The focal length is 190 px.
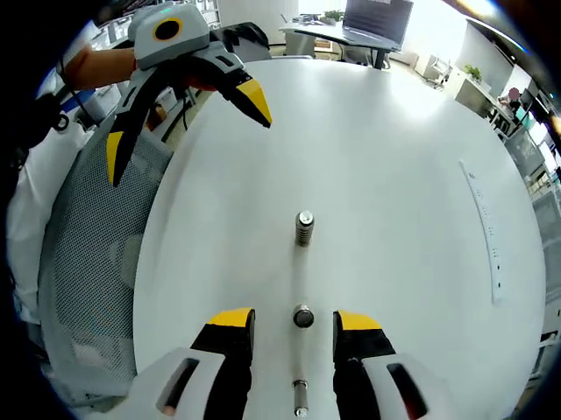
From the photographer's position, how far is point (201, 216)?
21.7cm

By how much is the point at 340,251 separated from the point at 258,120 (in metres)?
0.155

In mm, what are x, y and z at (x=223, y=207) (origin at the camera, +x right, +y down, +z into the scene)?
(-81, -20, 221)

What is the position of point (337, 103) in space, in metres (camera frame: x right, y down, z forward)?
(0.098, -0.240, 0.307)

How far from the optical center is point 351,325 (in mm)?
83

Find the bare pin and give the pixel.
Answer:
(300,388)

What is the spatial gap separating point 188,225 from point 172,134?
180.4cm

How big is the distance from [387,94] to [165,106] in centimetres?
190.9

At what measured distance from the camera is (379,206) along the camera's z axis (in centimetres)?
21.6

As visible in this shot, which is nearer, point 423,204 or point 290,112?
point 423,204

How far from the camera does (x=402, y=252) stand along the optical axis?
0.192m

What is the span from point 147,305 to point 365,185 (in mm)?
328

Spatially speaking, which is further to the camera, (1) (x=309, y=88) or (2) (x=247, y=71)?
(2) (x=247, y=71)

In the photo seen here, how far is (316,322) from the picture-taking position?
0.168m

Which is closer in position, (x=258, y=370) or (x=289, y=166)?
(x=258, y=370)

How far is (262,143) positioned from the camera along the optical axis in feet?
0.860

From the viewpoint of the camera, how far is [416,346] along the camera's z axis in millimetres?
145

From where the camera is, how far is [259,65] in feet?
1.375
